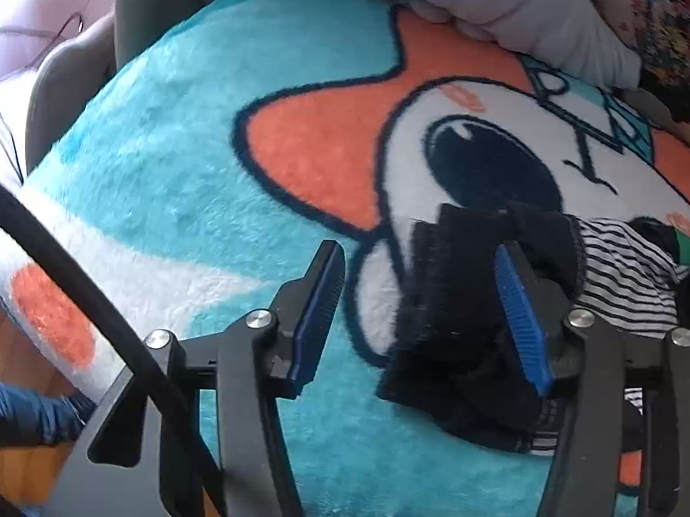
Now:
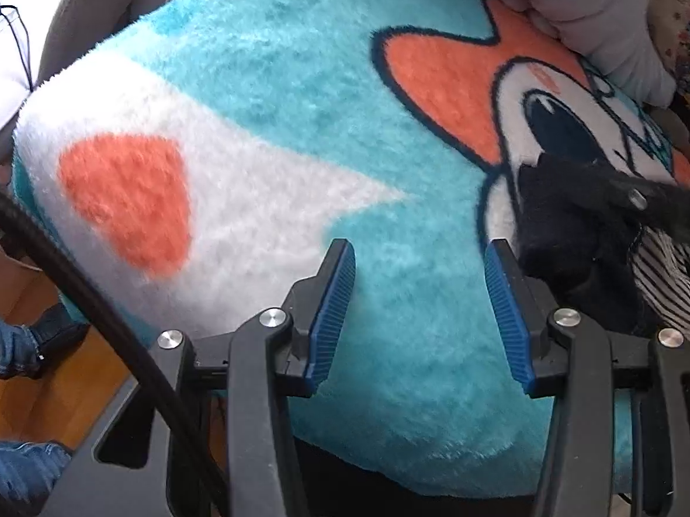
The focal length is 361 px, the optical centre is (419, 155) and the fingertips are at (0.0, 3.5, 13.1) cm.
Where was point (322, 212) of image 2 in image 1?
[184, 309]
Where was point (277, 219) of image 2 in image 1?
[149, 318]
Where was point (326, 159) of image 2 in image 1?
[185, 260]
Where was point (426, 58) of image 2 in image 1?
[296, 122]
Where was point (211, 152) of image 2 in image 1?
[99, 267]
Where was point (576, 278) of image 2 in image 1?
[451, 366]
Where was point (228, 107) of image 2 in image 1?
[108, 225]
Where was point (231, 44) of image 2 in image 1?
[109, 163]
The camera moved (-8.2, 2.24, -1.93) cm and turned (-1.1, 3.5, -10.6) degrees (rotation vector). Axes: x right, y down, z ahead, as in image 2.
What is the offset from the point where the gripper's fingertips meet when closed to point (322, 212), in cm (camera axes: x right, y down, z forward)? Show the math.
Match in image 1: (184, 309)
Lens distortion: too large to triangulate
Depth by eye ≈ 13.3 cm
Right of the camera ≈ -3.7 cm
Down from the camera ≈ 2.2 cm
Offset = (right, down, depth) - fingertips = (-3.7, 2.2, 13.3) - (0.0, 3.5, 13.1) = (-3.7, -1.3, 0.2) cm
Between the fingers? maybe
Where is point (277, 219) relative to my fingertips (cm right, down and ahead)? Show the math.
Match in image 1: (149, 318)
Lens distortion: too large to triangulate
Depth by eye ≈ 12.3 cm
Right of the camera ≈ -5.2 cm
Down from the camera ≈ 2.3 cm
Offset = (right, down, depth) - fingertips = (-5.2, 2.3, 12.3) - (0.0, 3.5, 13.1) = (-5.2, -1.2, -0.8) cm
Between the fingers? no
